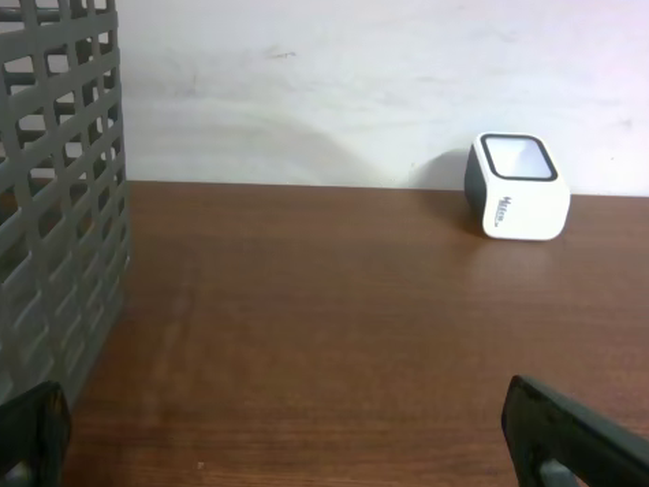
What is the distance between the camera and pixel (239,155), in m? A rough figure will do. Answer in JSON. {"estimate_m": 0.61}
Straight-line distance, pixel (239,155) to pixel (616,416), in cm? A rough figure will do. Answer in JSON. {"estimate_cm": 49}
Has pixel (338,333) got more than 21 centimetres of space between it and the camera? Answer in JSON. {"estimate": true}
